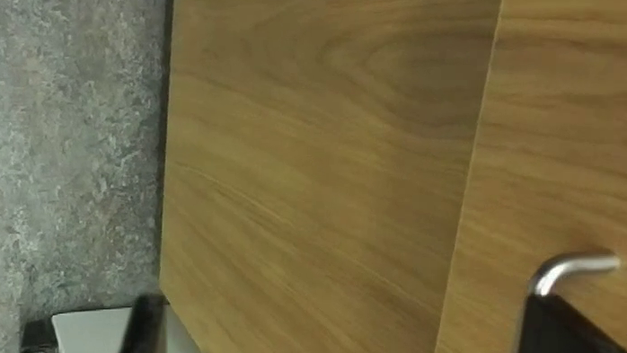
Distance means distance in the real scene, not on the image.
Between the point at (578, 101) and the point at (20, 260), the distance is 83 cm.
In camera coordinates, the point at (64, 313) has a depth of 93 cm.
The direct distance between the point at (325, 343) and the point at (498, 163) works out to 22 cm.
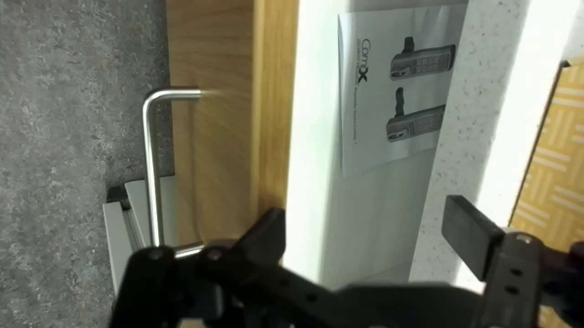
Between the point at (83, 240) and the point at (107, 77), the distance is 45 cm.
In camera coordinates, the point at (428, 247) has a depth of 20 cm.
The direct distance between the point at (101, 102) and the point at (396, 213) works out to 78 cm.
